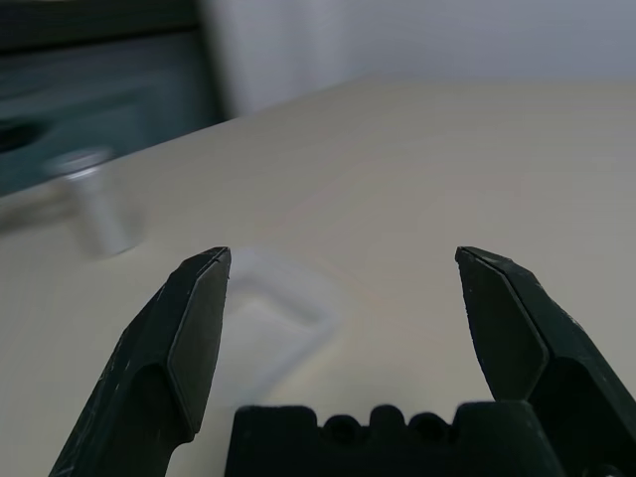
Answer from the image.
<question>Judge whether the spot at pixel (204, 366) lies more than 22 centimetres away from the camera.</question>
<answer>nope</answer>
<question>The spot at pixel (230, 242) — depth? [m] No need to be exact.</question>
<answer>0.44 metres</answer>
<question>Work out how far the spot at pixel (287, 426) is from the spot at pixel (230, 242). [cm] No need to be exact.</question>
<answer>39 centimetres</answer>
